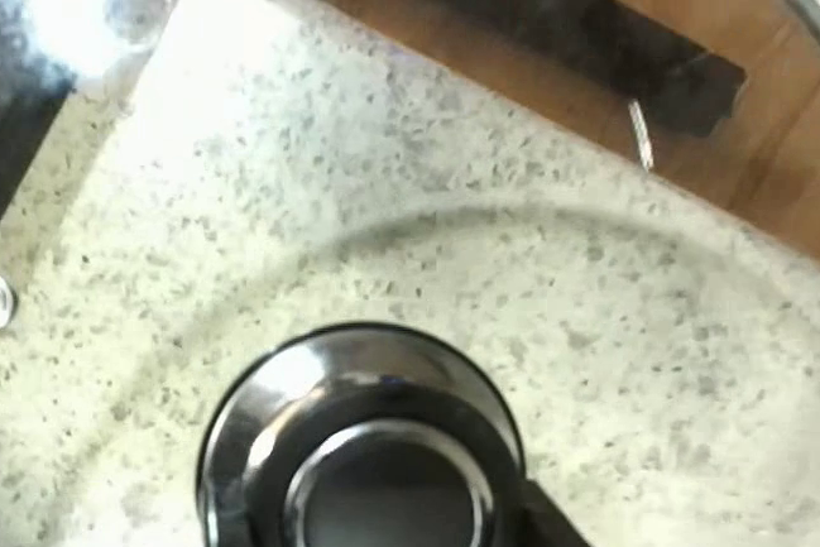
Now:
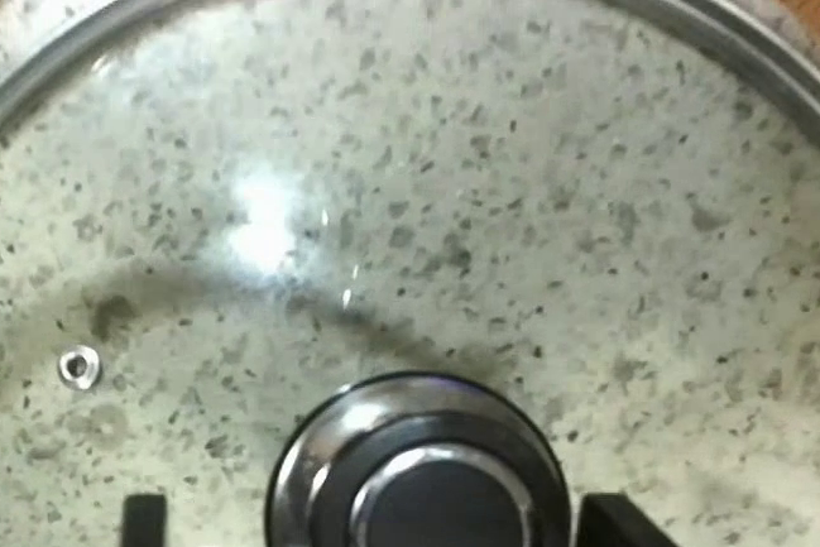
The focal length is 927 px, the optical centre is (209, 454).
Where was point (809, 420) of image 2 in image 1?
[685, 482]
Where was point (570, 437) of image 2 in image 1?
hidden
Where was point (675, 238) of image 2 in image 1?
[556, 356]
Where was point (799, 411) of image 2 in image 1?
[676, 476]
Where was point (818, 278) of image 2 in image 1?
[675, 371]
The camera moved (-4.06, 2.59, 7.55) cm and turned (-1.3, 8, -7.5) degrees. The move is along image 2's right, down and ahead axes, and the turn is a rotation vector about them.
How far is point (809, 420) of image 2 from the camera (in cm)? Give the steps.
Same point in image 1: (685, 482)
Lens distortion: small
Without the rotation = (685, 482) rotated by (1.3, -8, 7.5) degrees = (526, 510)
Shift in x = 526 - 809 = -283 px
Pixels from centre = 526 - 209 = 317 px
Depth = (focal length · move right - pixels from centre · move ahead) / shift = (927 · (-4.06) - 317 · 7.55) / (-283) = (-3763.62 - 2393.35) / (-283) = -6156.97 / (-283) = 21.8 cm
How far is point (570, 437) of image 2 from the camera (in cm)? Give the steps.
Same point in image 1: hidden, so can't triangulate
Depth ≈ 22.0 cm
